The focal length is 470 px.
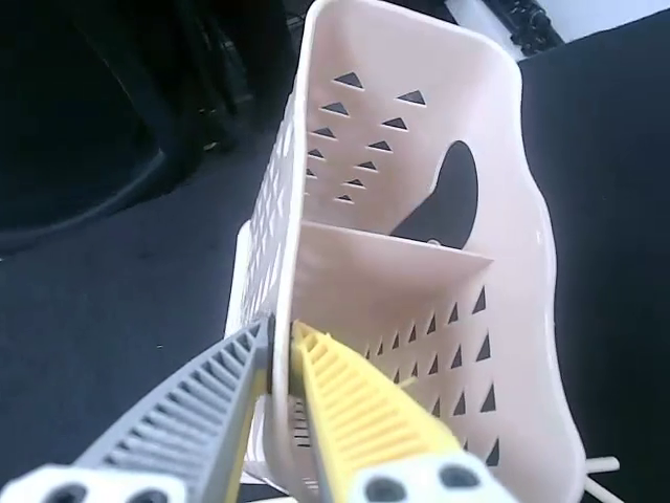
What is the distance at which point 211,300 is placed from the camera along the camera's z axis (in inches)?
11.84

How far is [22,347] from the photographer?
1.028 ft

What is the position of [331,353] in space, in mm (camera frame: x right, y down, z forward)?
(2, 26, 114)

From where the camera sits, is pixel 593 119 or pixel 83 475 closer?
pixel 83 475

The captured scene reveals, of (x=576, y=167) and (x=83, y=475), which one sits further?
(x=576, y=167)

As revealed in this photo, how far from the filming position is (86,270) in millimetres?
328

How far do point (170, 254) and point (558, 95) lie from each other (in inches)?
10.89

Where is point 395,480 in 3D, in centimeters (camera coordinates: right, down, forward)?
(1.1, 3.6, 7.3)

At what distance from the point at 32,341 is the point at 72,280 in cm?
4.5

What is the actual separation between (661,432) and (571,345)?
2.16 inches

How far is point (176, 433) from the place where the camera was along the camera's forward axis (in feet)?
0.278

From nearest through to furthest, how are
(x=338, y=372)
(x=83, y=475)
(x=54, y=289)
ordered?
(x=83, y=475) < (x=338, y=372) < (x=54, y=289)

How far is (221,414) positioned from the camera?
0.295 ft

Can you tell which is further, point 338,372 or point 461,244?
point 461,244

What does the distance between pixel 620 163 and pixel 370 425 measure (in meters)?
0.273

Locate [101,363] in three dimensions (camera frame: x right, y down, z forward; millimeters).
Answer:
(-138, 73, 298)

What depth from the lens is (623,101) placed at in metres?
0.303

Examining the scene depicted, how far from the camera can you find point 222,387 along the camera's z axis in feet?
0.326

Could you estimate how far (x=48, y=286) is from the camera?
32.8 cm

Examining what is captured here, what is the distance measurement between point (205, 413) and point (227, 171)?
0.265 metres

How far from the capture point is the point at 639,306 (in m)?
0.252

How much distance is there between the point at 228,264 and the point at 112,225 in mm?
96

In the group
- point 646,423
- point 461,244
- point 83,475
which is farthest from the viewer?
point 461,244
